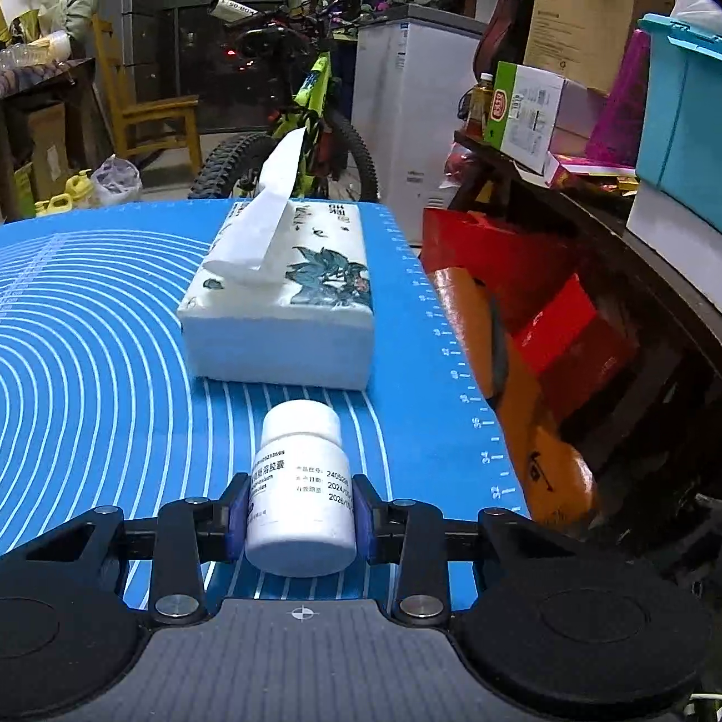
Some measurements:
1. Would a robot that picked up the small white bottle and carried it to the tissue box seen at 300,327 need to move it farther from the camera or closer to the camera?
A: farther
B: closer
A
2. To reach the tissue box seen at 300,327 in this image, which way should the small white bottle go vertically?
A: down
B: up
B
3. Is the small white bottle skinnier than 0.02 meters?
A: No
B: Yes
A
